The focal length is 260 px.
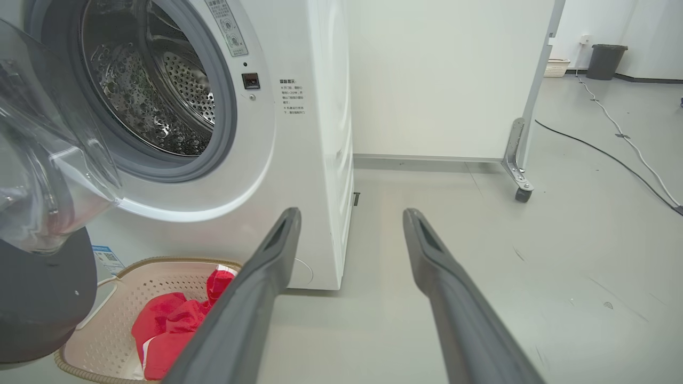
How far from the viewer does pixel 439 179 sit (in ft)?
3.216

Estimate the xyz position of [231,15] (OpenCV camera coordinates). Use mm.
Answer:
(-128, -206, 301)

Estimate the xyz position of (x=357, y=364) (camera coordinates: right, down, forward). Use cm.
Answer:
(2.8, 30.8, 46.3)

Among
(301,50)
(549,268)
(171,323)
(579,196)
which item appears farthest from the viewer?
(579,196)

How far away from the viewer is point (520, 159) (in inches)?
36.65

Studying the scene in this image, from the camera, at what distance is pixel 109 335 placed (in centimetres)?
44.0

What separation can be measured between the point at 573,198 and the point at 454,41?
638 mm

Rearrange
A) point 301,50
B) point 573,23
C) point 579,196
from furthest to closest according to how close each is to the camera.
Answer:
1. point 573,23
2. point 579,196
3. point 301,50

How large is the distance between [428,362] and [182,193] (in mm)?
532

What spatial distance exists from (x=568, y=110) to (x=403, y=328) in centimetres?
181.1

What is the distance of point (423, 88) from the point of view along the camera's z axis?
0.831 meters

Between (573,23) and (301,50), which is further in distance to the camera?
(573,23)

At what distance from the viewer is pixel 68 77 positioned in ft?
1.264

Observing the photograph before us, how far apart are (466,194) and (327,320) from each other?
0.628 meters

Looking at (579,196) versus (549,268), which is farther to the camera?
(579,196)

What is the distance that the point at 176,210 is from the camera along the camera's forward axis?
0.490 m

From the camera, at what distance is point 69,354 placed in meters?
0.361

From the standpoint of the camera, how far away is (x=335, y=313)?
0.547 meters

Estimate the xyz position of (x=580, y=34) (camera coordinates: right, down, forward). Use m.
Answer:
(2.266, -1.482, 2.364)

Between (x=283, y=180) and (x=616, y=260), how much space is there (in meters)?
0.821

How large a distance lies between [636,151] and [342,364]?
4.985ft

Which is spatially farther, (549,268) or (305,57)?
(549,268)

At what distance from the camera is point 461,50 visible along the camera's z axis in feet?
2.466
